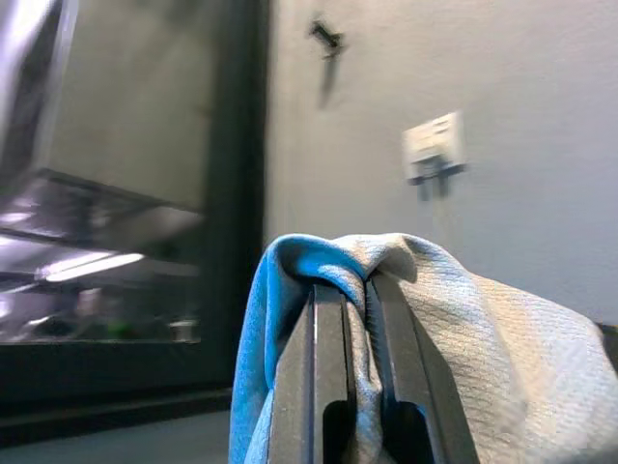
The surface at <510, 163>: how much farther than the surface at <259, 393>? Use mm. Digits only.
375
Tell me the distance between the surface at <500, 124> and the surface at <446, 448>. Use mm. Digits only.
507
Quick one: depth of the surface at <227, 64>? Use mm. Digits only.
937
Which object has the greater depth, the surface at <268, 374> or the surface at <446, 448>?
surface at <268, 374>
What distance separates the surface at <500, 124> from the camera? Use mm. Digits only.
490
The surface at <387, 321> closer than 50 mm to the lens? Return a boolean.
false
